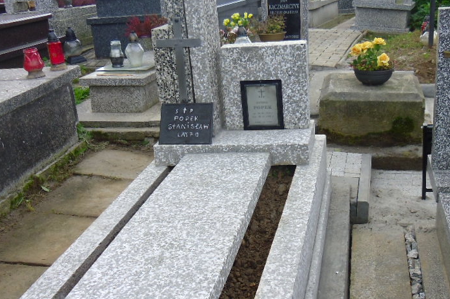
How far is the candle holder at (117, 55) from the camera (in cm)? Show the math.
Endpoints: (113, 40), (119, 67)
Physical size ≈ 22.7 cm
Size in the image = √((119 - 113)² + (67 - 40)²) = 28 px
Focal length ≈ 590 px
Distance = focal length × physical size / size in the image = 590 × 22.7 / 28 = 478.3 cm
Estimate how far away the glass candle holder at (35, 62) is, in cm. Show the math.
Endpoints: (33, 47), (33, 78)
Physical size ≈ 21.3 cm
Size in the image = 78 - 47 = 31 px
Distance = focal length × physical size / size in the image = 590 × 21.3 / 31 = 405.4 cm
